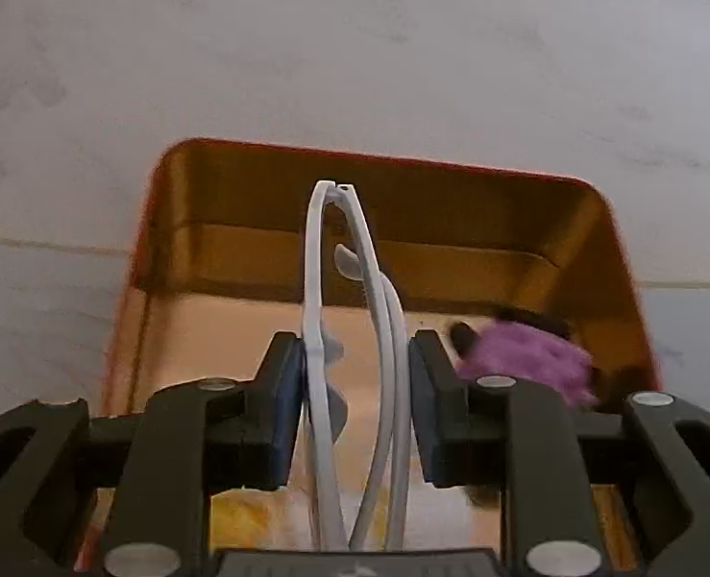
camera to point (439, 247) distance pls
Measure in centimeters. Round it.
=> roughly 32 cm
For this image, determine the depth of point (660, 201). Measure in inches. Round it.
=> roughly 15 in
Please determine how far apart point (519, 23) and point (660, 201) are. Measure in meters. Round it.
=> roughly 0.16 m
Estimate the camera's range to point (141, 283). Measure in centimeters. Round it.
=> roughly 25 cm
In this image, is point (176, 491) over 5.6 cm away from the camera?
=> yep
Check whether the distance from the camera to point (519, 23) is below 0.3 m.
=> nope
